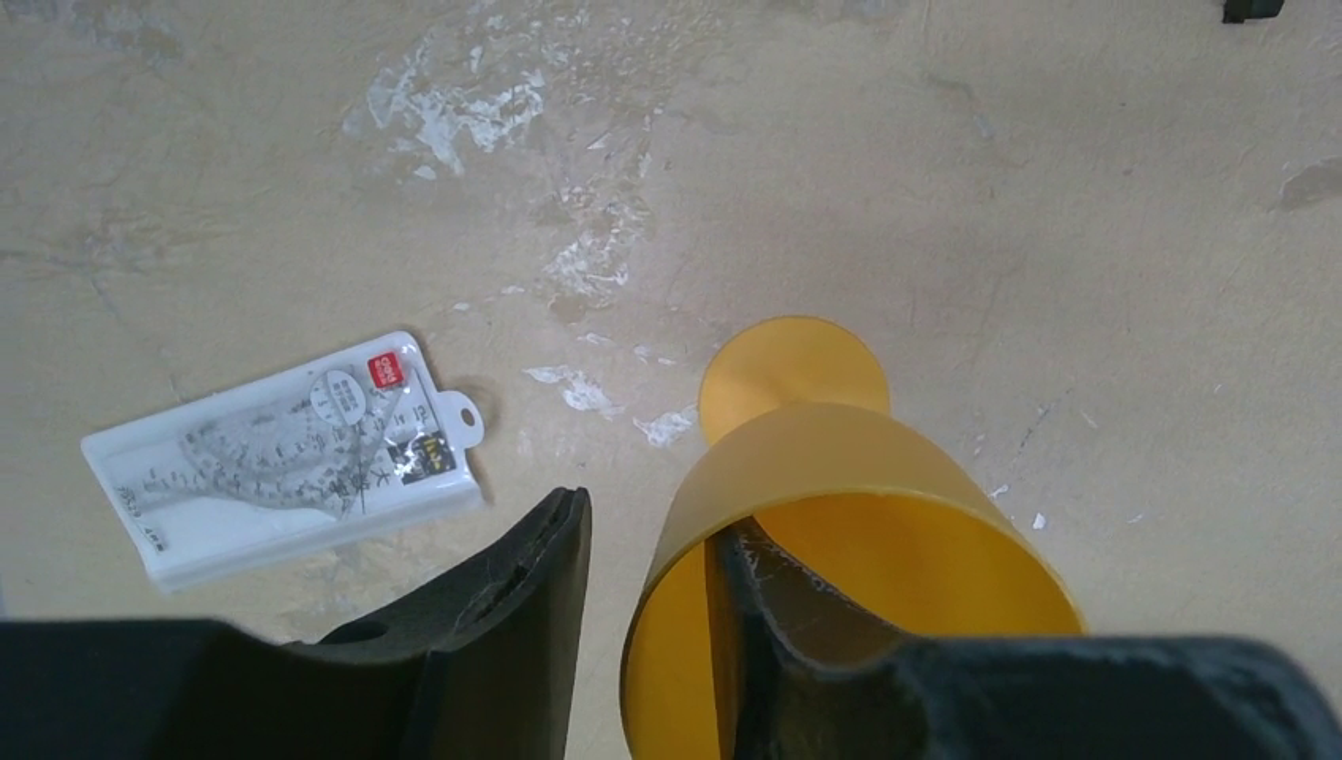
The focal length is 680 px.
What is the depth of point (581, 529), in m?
0.14
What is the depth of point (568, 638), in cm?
12.5
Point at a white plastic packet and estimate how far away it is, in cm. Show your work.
Pixel: (309, 459)
Edges: (263, 378), (320, 548)
Size in pixels = √((320 - 263)² + (548 - 378)²) = 179 px
Physical size ≈ 8.2 cm
Distance = focal length × physical size / size in pixels = 680 × 8.2 / 179 = 31.2 cm
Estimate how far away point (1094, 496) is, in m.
0.27
